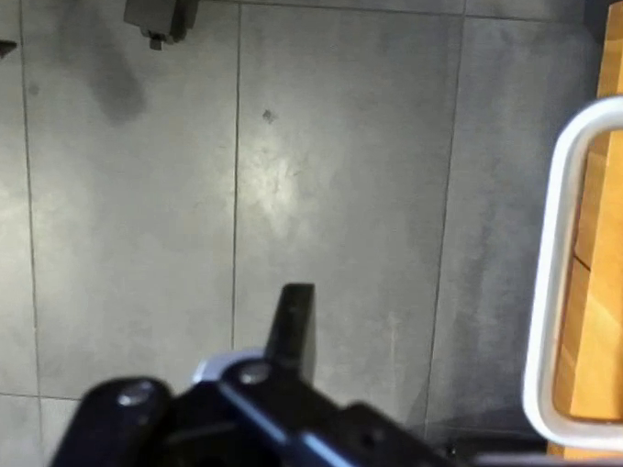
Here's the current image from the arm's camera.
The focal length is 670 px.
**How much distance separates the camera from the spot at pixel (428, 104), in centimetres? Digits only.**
90.7

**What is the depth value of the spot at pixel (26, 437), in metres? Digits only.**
1.092

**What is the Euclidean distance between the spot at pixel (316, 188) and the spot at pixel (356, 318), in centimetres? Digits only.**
20.5

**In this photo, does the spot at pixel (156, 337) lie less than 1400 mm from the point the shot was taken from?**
Yep.

